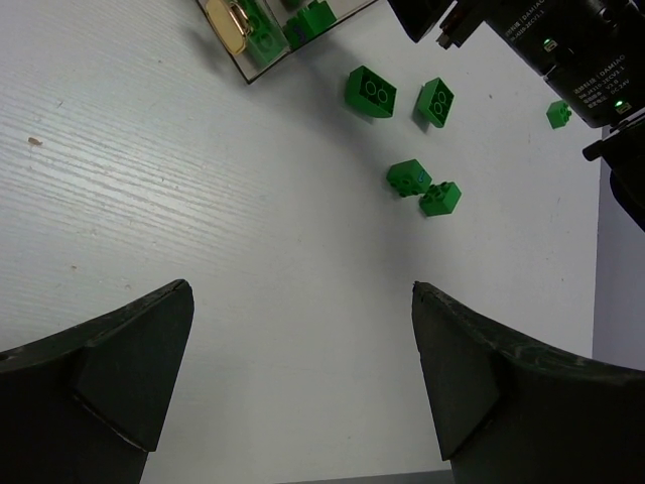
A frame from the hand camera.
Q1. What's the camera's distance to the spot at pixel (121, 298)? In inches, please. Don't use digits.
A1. ten inches

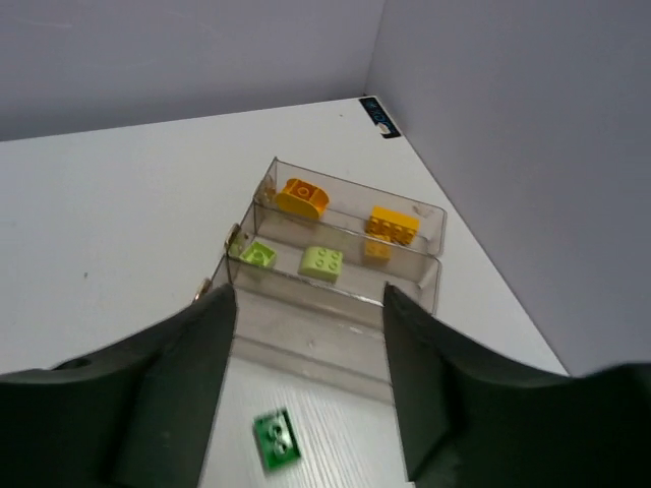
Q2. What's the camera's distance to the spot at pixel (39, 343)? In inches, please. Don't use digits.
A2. sixteen inches

